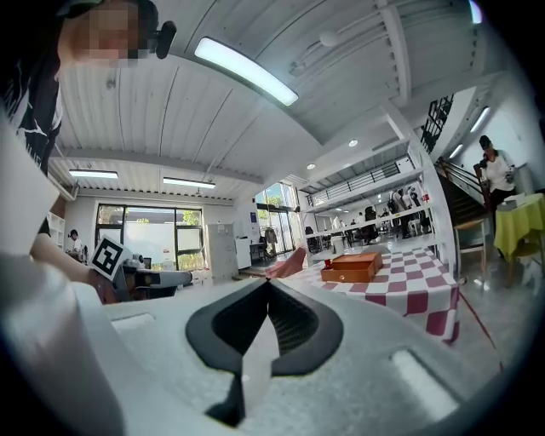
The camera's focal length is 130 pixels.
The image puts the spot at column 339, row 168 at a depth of 1.69 meters.
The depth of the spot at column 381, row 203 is 6.27 meters.
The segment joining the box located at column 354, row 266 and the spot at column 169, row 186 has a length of 4.26 meters.
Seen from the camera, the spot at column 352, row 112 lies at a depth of 1.71 meters.
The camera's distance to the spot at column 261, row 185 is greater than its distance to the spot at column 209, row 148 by 1.57 meters.
